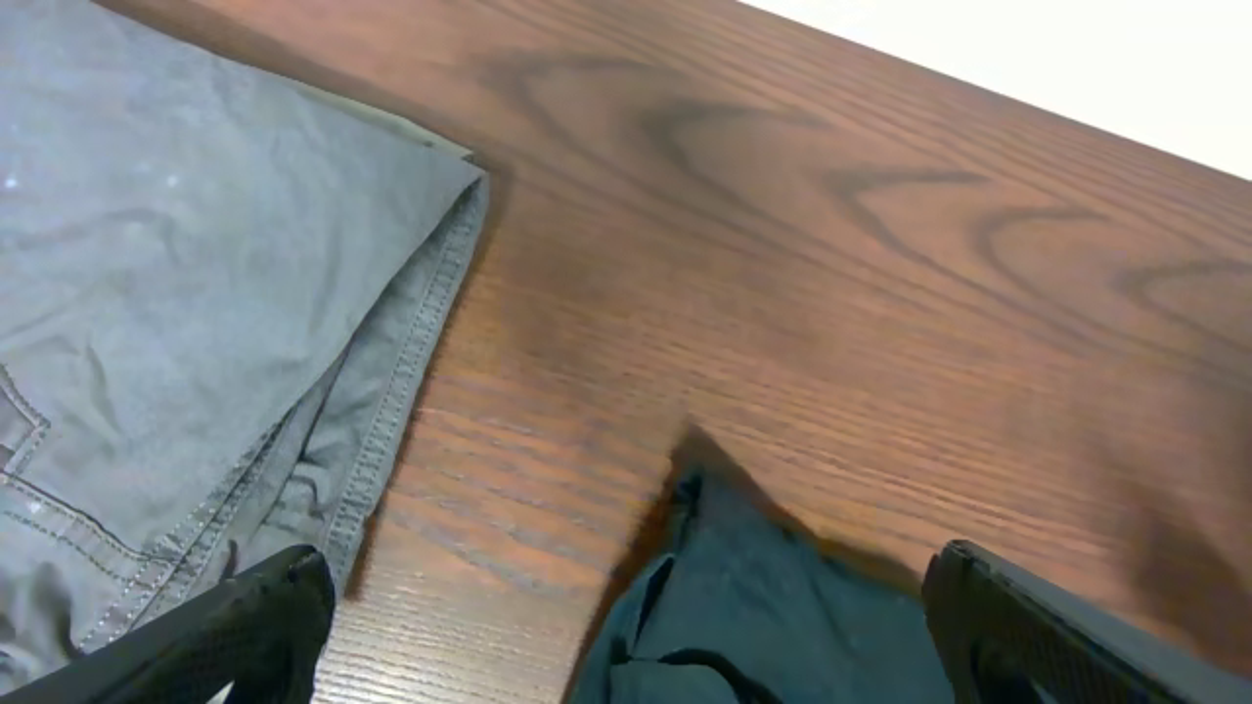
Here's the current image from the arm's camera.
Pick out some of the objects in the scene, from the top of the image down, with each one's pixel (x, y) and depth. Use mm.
1. gray denim garment: [227, 290]; 231 mm
2. dark green cloth: [738, 605]; 301 mm

